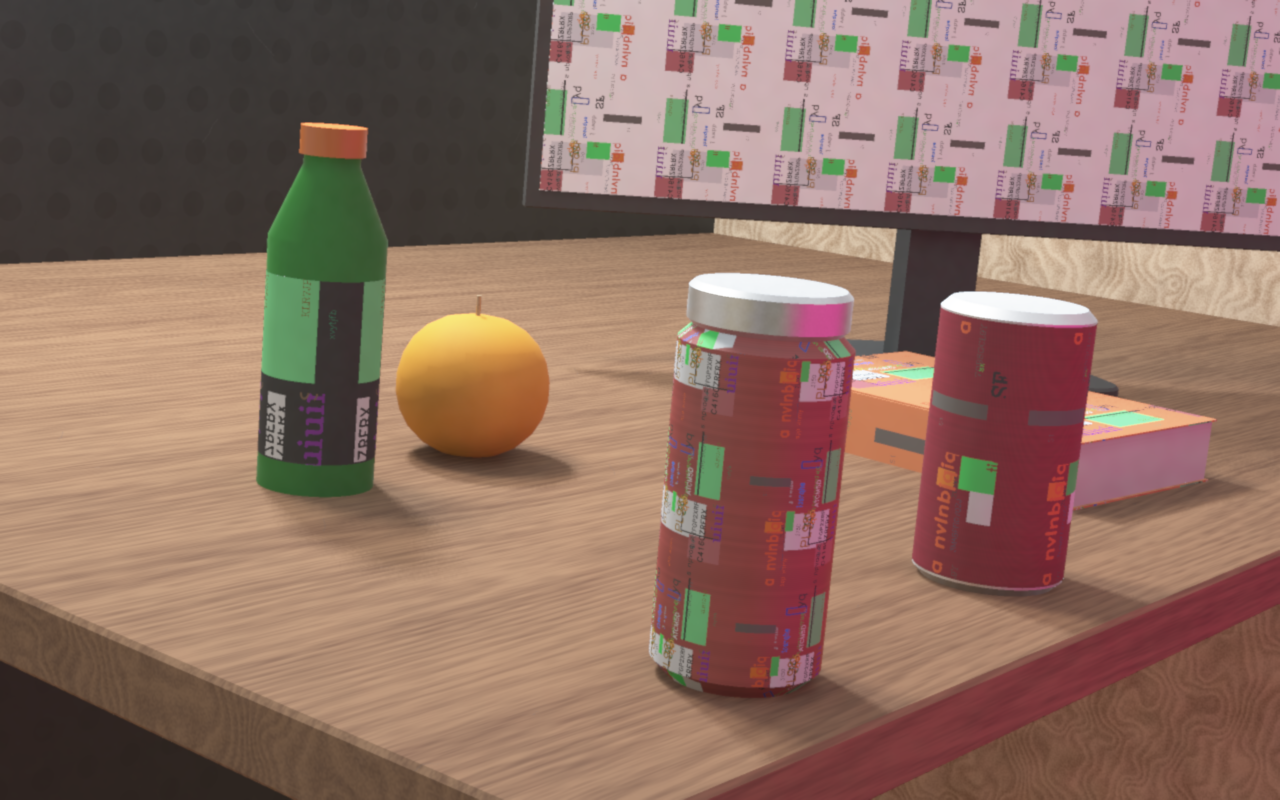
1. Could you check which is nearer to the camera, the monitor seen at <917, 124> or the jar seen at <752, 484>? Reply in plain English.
Comparing the monitor seen at <917, 124> and the jar seen at <752, 484>, the smaller distance from the camera belongs to the jar.
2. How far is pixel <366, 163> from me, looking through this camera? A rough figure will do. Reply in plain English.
From the viewpoint of this photo, pixel <366, 163> is 177 cm away.
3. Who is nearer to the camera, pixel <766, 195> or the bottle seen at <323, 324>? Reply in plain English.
Of the two, pixel <766, 195> and the bottle seen at <323, 324>, the one nearest the camera is the bottle seen at <323, 324>.
